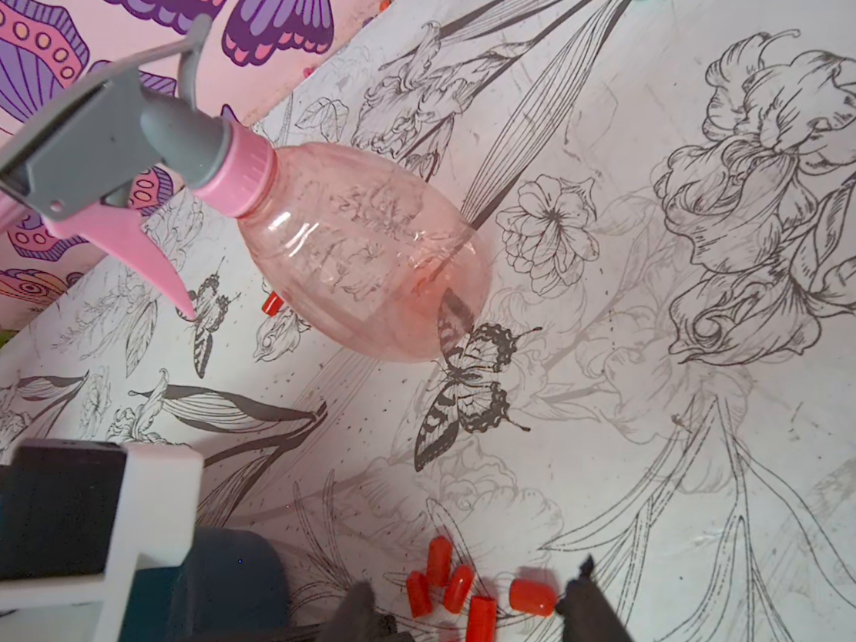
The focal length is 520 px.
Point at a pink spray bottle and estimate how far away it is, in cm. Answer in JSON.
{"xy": [362, 246], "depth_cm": 21.2}
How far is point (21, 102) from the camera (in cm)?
45.0
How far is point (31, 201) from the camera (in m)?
0.15
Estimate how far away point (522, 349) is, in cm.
25.3
